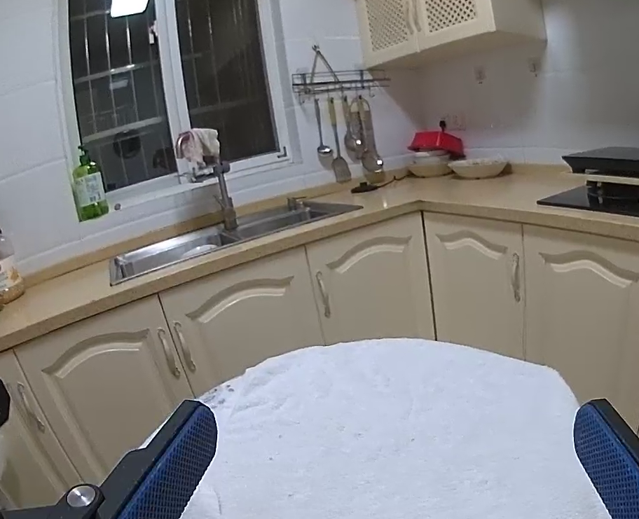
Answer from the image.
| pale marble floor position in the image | not in view |
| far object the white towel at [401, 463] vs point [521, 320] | point [521, 320] |
